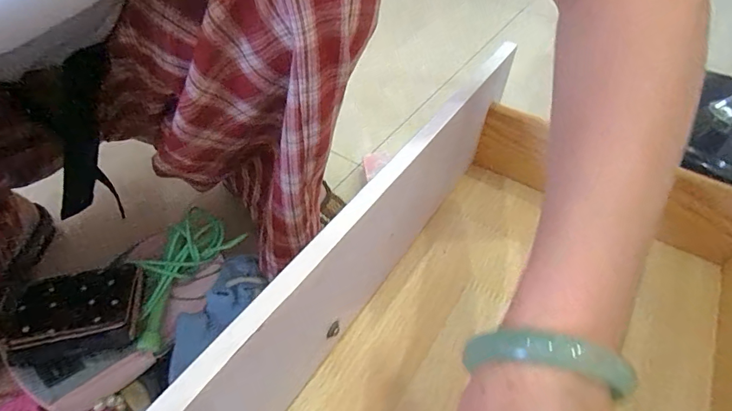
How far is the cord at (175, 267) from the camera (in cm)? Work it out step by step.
Opposite edges: (224, 226), (136, 347)
Actual size ≈ 15.4 cm
Size in the image = sqrt((224 - 136)^2 + (347 - 226)^2) = 150 px
Focal length ≈ 420 px
Depth = focal length * actual size / size in the image = 420 * 15.4 / 150 = 43.1 cm
